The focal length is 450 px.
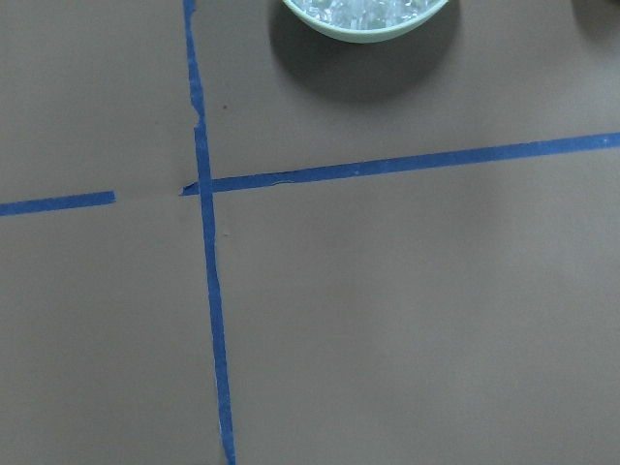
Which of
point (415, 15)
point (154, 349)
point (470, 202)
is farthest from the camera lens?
point (154, 349)

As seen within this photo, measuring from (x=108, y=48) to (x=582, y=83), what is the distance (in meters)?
0.347

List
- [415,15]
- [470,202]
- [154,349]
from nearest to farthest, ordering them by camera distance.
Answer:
[415,15]
[470,202]
[154,349]

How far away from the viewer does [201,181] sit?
0.337 metres

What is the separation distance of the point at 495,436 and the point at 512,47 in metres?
0.274

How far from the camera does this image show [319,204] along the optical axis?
32.8 centimetres

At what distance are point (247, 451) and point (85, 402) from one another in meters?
0.132

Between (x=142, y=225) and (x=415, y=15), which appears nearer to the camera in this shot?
(x=415, y=15)

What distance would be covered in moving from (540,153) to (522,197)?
1.28 inches

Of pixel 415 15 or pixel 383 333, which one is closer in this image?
pixel 415 15

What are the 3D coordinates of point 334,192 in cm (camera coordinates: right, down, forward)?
(1.7, -2.8, 32.7)

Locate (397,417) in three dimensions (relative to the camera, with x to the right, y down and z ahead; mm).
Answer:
(62, 134, 323)

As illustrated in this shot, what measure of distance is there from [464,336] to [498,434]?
7.3 centimetres

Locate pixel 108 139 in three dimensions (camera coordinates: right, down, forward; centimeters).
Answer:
(-15.6, -7.1, 34.5)

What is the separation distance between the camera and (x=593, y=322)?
309 millimetres

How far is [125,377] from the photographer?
1.130ft

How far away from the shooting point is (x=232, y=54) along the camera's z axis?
0.334m

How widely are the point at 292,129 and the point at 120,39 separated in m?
0.151

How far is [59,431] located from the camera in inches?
13.79

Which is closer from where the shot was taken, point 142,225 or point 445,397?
point 445,397

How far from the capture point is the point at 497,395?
0.316 meters

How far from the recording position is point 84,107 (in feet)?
1.137

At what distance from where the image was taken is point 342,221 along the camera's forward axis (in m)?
0.327
